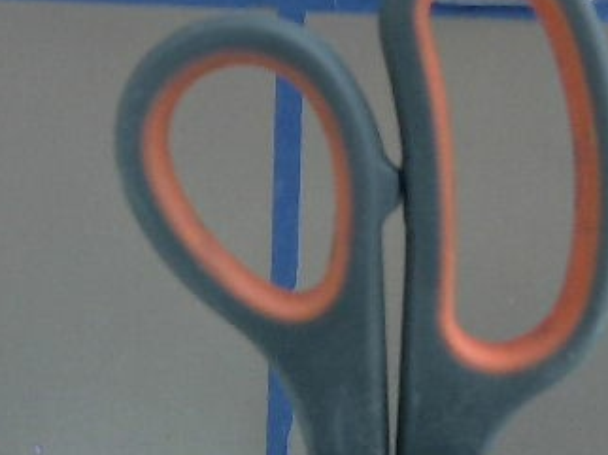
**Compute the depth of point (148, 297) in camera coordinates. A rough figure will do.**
0.32 m.

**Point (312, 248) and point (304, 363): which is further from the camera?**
Point (312, 248).

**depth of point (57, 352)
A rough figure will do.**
0.33 m.

